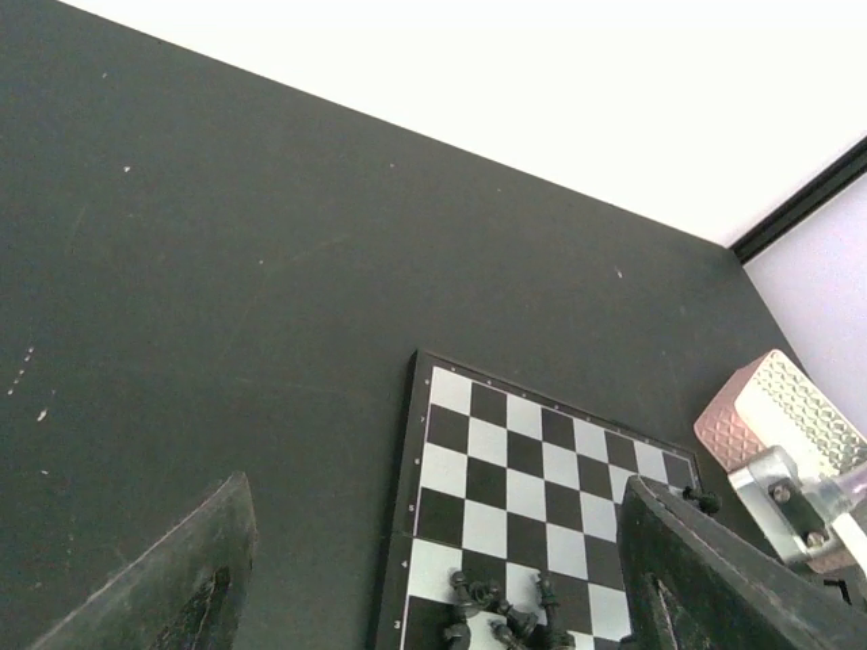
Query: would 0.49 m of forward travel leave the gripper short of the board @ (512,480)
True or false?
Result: false
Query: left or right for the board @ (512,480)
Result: Relative to the end effector, the board @ (512,480) falls on the right.
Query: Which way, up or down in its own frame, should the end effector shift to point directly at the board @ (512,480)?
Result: In the gripper's own frame, pointing straight at the board @ (512,480) requires the gripper to move down.
